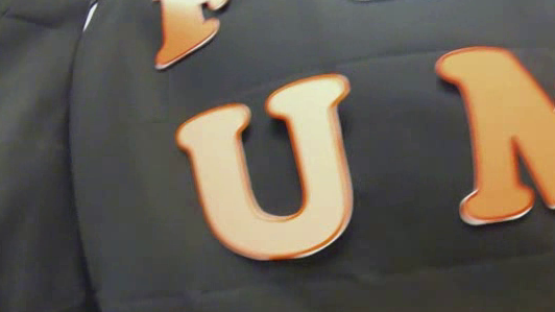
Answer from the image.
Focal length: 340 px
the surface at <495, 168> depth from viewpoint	0.45 m
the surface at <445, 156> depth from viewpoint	0.48 m
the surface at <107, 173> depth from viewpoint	0.66 m
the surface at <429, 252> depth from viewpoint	0.49 m
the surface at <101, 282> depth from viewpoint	0.64 m
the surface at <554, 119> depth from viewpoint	0.41 m
